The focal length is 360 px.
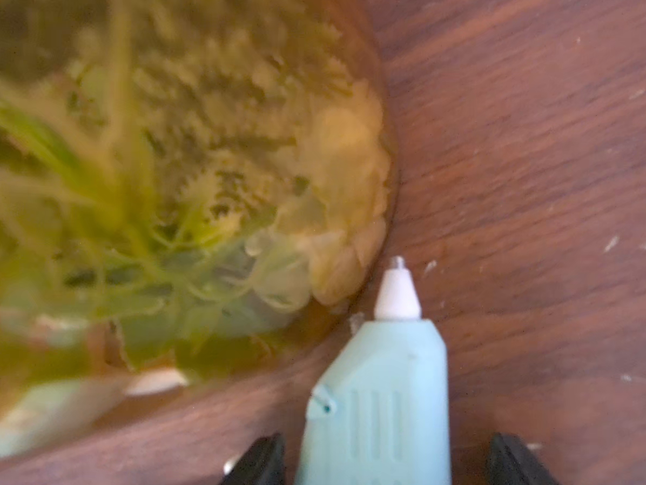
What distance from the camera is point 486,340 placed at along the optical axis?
3.73 inches

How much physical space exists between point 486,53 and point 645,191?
6.0cm

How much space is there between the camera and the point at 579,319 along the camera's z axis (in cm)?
8.8

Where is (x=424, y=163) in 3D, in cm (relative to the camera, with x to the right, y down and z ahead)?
(3.2, -2.3, 11.1)

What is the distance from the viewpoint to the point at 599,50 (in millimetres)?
100

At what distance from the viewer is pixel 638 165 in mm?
91

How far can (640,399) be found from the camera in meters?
0.080

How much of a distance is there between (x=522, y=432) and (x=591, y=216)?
0.058 metres

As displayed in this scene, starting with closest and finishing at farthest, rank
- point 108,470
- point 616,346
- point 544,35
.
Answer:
1. point 616,346
2. point 544,35
3. point 108,470

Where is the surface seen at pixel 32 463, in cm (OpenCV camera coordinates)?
(-9.8, 7.1, 13.9)

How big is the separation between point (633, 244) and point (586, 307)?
21 millimetres

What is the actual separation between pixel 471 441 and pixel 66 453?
0.134 meters

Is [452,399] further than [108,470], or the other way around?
[108,470]

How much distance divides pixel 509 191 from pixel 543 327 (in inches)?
1.47

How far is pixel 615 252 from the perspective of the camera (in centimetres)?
8.9

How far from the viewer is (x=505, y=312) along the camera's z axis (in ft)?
0.311

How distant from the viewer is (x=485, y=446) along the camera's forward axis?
8.9 cm

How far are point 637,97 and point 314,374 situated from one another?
121 millimetres

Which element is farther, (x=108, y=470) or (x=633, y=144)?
(x=108, y=470)

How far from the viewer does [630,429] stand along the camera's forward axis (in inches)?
3.14

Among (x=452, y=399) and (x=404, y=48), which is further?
(x=404, y=48)

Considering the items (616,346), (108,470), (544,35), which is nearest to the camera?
(616,346)

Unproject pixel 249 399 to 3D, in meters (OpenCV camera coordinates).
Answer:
(-0.021, 0.045, 0.115)
